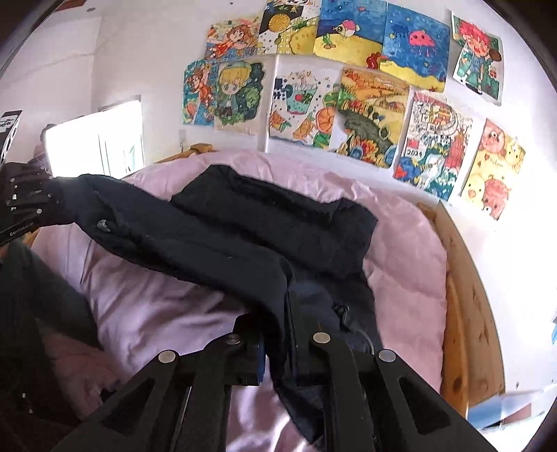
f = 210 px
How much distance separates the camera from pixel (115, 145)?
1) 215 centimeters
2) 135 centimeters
2) 135 centimeters
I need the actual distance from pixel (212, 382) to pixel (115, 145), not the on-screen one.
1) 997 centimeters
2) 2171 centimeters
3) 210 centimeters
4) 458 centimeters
3) 210 centimeters
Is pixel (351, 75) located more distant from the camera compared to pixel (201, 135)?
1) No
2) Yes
1) No
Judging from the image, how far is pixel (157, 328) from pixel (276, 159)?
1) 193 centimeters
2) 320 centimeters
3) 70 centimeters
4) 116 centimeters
3) 70 centimeters
